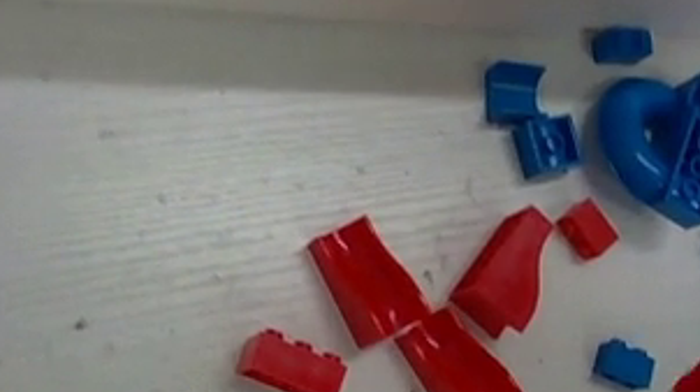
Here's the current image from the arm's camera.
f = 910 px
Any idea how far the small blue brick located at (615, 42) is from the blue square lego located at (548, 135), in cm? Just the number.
4.1
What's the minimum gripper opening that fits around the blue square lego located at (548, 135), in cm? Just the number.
1.9
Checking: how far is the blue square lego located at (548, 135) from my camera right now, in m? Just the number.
0.268
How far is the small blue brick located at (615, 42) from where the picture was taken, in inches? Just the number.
11.0
